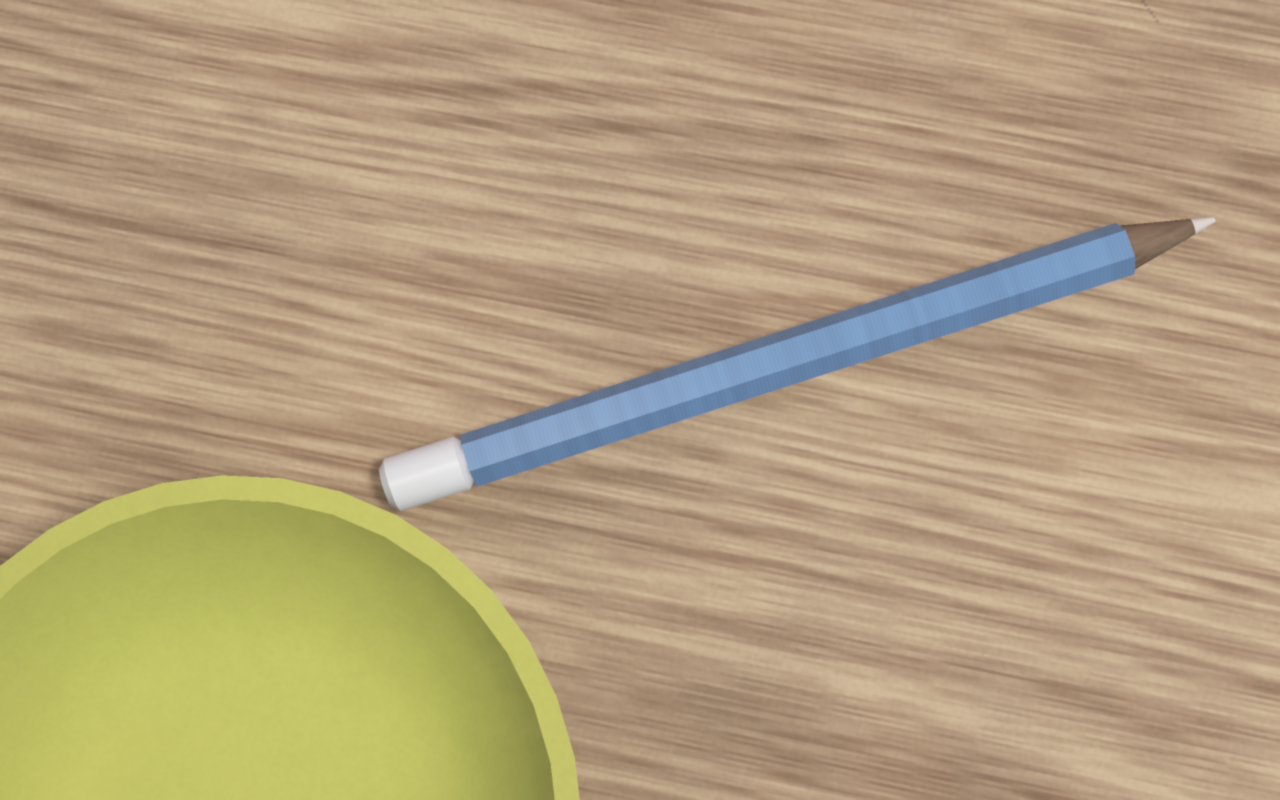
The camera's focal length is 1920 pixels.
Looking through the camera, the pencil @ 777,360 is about 25.6 cm away.
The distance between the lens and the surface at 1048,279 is 25.6 cm.
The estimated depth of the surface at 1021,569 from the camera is 25.7 cm.
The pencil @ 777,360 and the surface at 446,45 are 6.6 cm apart.
